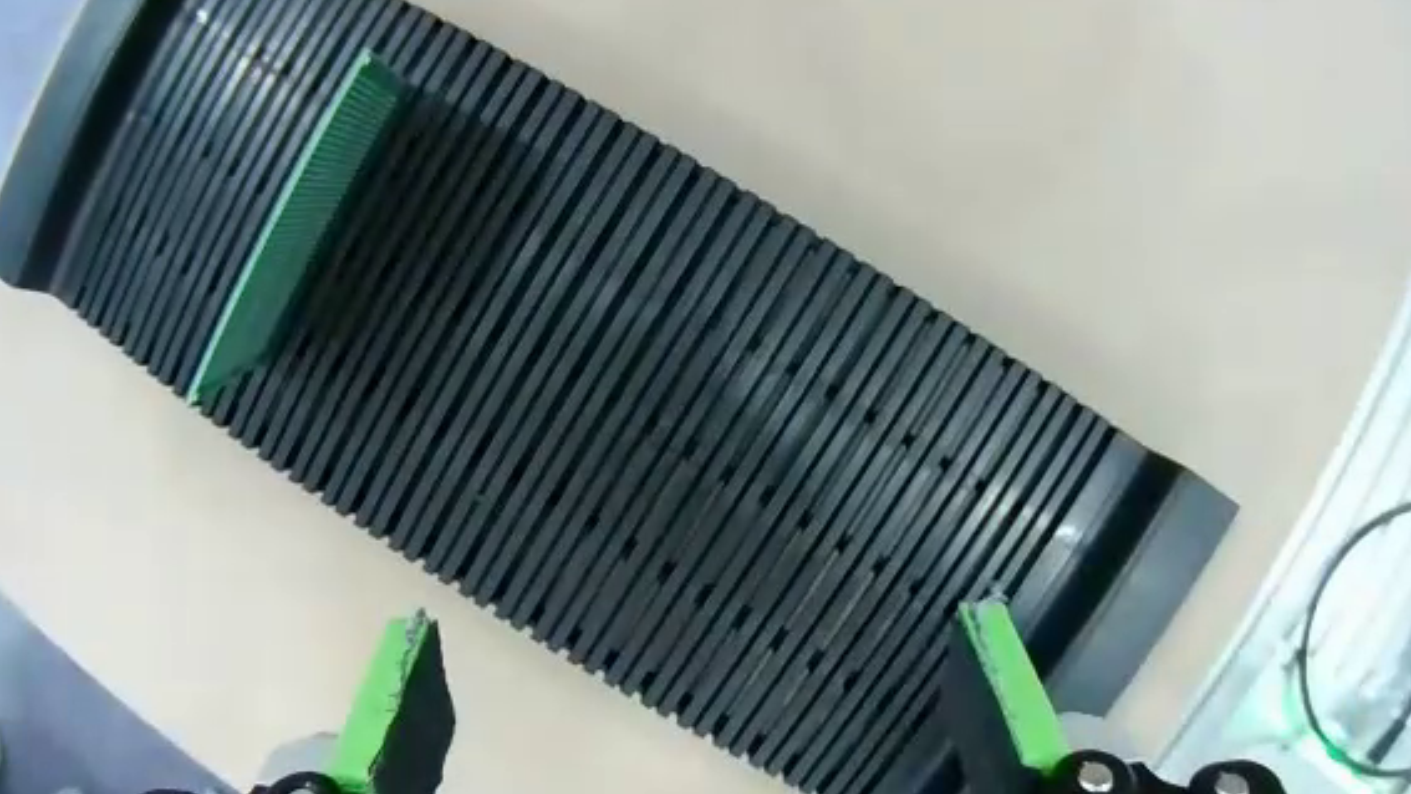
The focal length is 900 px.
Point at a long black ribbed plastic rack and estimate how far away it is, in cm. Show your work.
Pixel: (673, 434)
Endpoints: (460, 586), (713, 171)
Apparent size = √((713 - 460)² + (586 - 171)²) = 486 px
True size ≈ 17.6 cm
Distance from the camera = focal length · true size / apparent size = 900 · 17.6 / 486 = 32.6 cm
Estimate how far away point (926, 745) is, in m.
0.311
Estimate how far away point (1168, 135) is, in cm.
31.7
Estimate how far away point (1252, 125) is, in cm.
31.5
